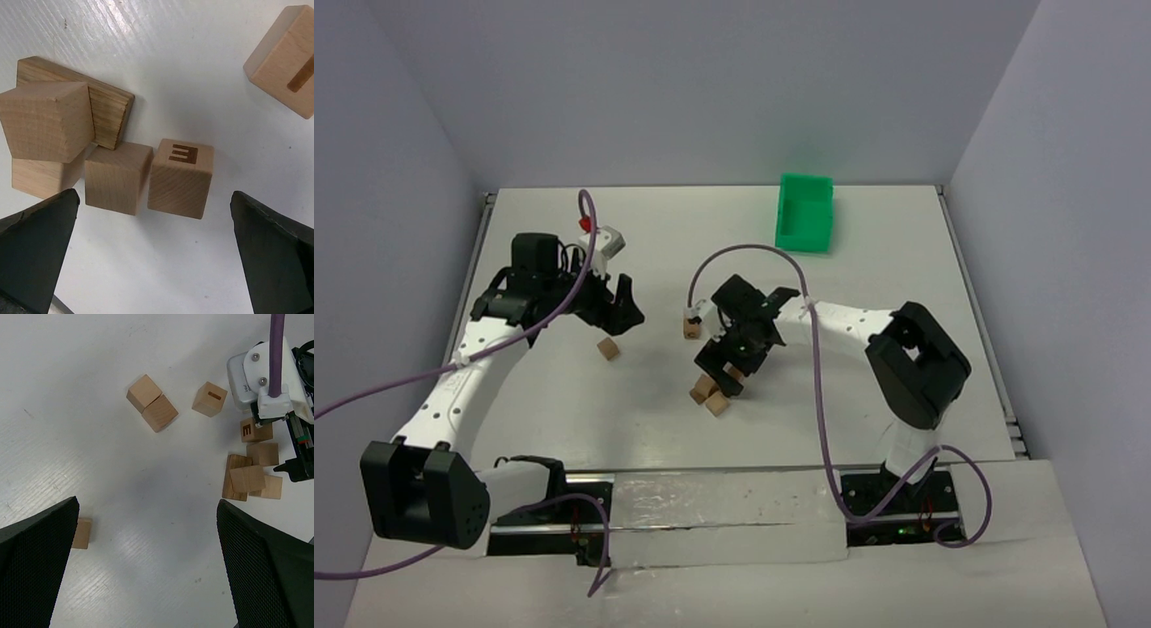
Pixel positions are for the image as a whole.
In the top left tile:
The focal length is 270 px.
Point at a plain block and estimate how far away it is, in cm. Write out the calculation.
Pixel: (117, 178)
Edge pixels: (107, 209), (123, 142)
Size in pixels = sqrt((123 - 107)^2 + (209 - 142)^2) = 69 px
True size ≈ 3.9 cm
Depth = focal length * true size / size in pixels = 270 * 3.9 / 69 = 15.3 cm
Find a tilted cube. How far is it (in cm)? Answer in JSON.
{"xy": [44, 121], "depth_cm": 11.2}
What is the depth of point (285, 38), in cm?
9.5
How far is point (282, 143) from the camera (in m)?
0.14
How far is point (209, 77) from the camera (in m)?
0.14
